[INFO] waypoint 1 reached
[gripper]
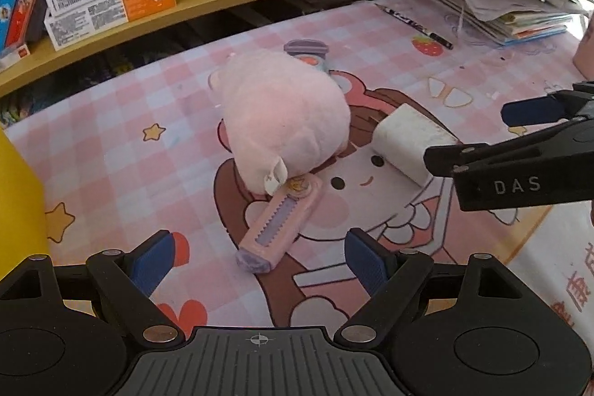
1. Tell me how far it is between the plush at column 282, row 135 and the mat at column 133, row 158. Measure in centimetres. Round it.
13
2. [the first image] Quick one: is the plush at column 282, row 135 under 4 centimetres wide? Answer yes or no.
no
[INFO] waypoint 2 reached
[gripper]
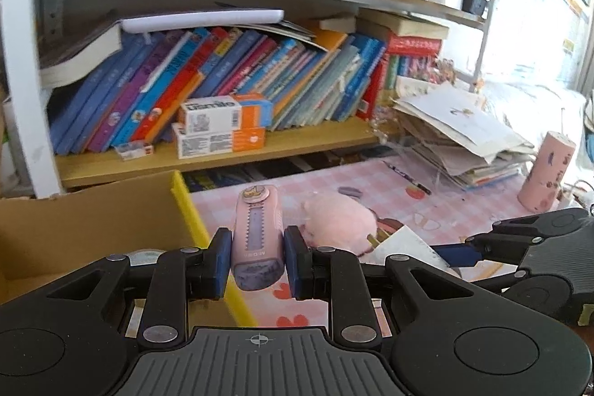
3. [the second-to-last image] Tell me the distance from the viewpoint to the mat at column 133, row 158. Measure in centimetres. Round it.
25
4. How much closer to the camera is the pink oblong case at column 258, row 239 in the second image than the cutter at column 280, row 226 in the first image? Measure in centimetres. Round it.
7
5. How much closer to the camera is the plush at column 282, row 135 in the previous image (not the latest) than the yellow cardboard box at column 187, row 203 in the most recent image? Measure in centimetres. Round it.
12
